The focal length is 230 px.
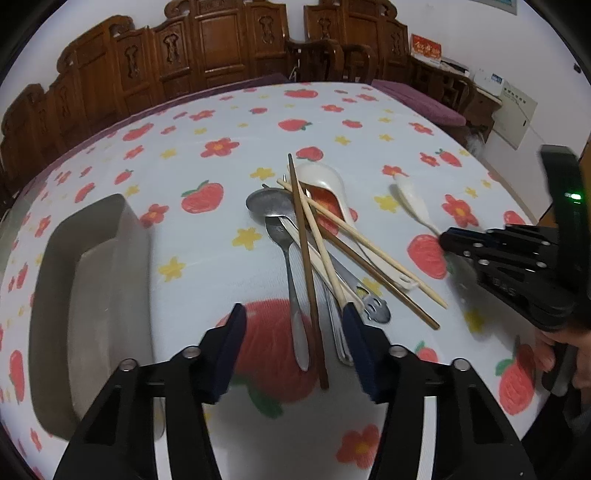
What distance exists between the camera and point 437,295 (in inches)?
6.38

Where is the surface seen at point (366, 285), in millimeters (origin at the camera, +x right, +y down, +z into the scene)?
(57, 27, 172)

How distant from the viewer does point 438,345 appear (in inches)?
5.54

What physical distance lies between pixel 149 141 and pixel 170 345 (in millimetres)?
377

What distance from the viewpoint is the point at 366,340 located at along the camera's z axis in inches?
3.24

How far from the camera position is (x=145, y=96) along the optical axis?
0.75 m

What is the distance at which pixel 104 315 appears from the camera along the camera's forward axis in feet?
0.47

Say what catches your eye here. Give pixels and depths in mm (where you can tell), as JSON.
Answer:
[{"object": "dark chopstick", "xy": [307, 266], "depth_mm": 169}, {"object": "steel tray", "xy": [92, 295]}, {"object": "metal spoon", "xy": [286, 251], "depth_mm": 189}]

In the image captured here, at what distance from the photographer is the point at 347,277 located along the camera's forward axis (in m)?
0.17

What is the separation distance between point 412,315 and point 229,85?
115.0 cm

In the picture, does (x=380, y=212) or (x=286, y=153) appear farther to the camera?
(x=286, y=153)

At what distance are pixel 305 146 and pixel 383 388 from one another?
0.29m

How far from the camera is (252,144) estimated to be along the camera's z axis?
0.947 ft

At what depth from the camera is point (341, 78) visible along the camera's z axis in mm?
561

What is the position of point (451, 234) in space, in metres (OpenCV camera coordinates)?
(0.146, -0.016, 0.176)

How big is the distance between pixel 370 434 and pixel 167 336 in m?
0.16

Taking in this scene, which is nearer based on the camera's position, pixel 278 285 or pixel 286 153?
pixel 278 285

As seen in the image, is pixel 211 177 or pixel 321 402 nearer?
pixel 321 402
